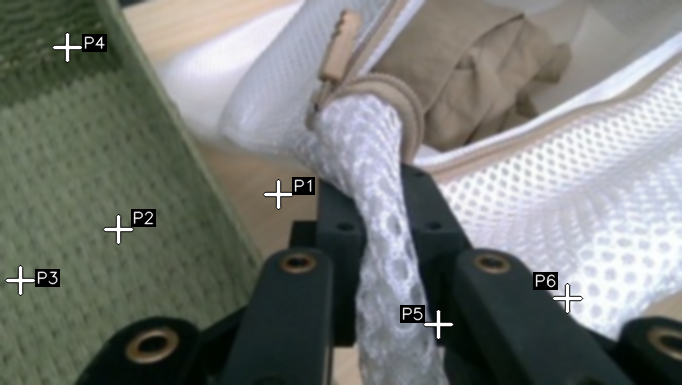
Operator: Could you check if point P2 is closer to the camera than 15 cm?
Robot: no
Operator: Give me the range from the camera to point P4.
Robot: 38.4 cm
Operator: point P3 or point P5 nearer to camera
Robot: point P5
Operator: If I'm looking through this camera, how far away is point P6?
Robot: 12.5 cm
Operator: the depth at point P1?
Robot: 35.8 cm
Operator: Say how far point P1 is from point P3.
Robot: 19.6 cm
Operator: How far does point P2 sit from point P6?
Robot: 31.1 cm
